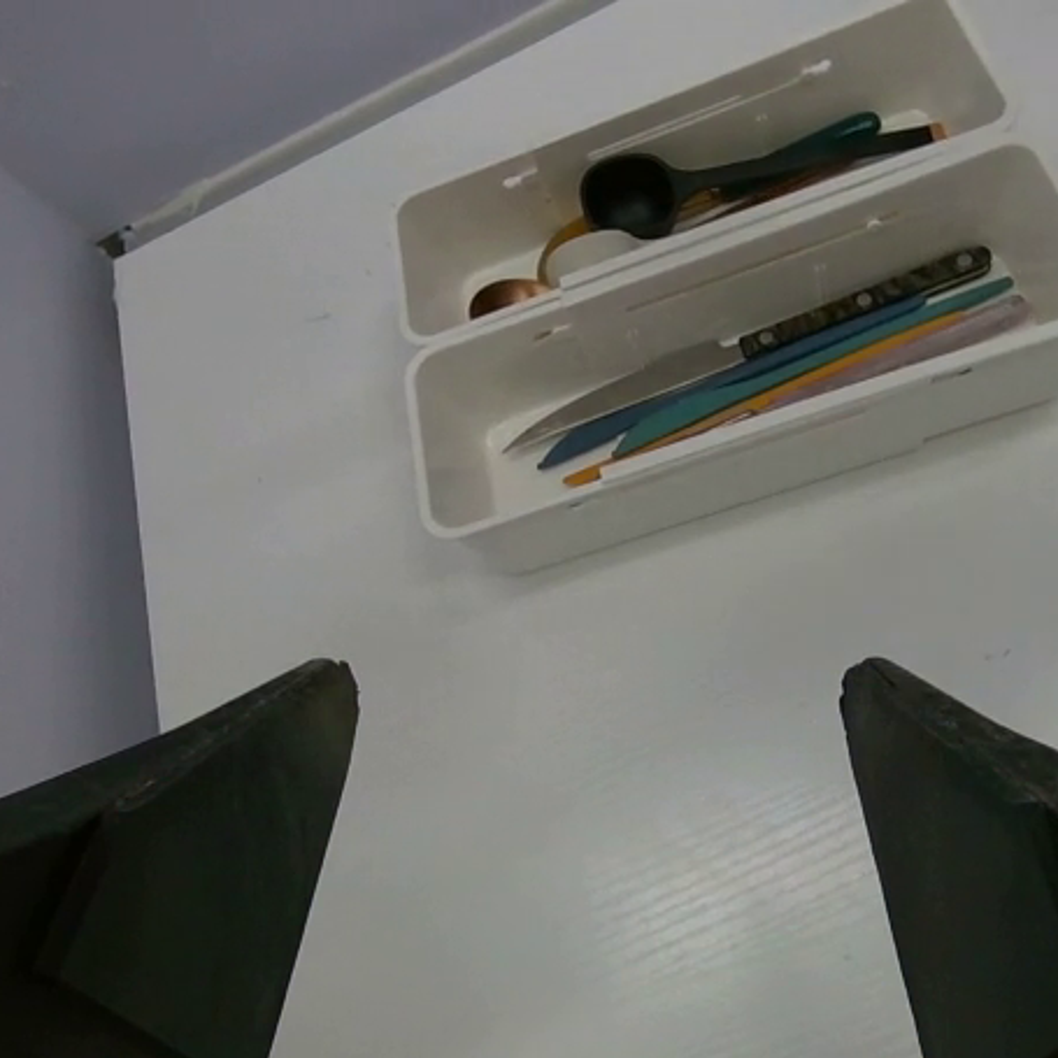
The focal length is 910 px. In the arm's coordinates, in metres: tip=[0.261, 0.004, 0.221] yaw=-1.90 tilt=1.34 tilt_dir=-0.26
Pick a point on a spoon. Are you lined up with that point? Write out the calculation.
Spoon: at (633, 196)
Going straight down, the gripper lands at: (774, 851)
Gap right in the picture: about -0.039 m
Gap up in the picture: about 0.302 m
Picture right, in the arm's axes = (cos(yaw), sin(yaw)) = (cos(-1.90), sin(-1.90)) = (-0.323, -0.946)
Picture up, in the arm's axes = (-sin(yaw), cos(yaw)) = (0.946, -0.323)
Move = gap right * picture right + gap up * picture up = -0.039 * (-0.323, -0.946) + 0.302 * (0.946, -0.323) = (0.298, -0.061) m
Target = tip + move = (0.261, 0.004) + (0.298, -0.061) = (0.559, -0.057) m
Length of the move = sqrt(0.298^2 + (-0.061)^2) = 0.304 m
Lined up (within 0.02 m)? 0.304 >= 0.02, so no
